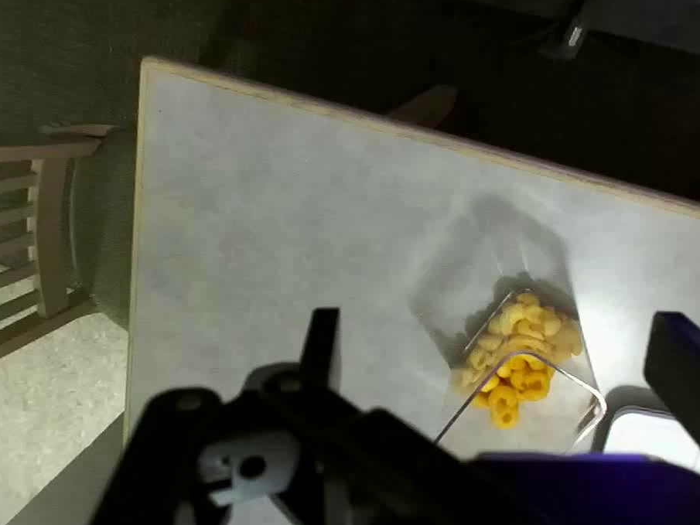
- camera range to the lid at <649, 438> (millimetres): 643
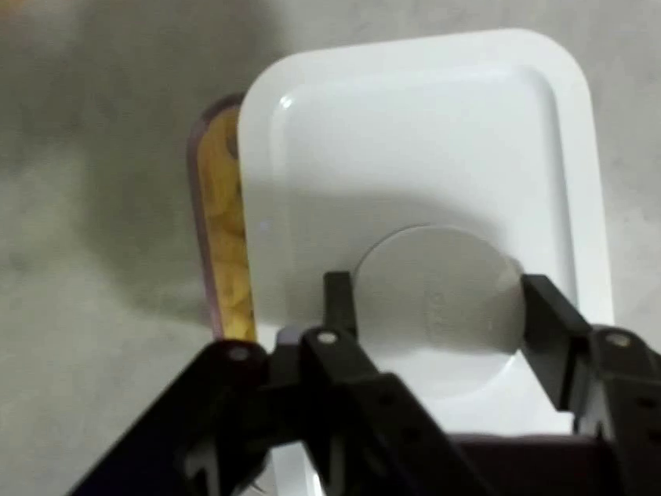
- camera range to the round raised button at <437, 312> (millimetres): 164
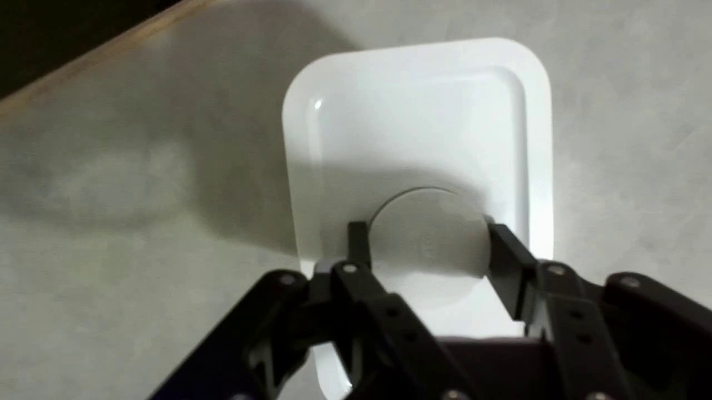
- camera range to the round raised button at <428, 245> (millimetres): 160
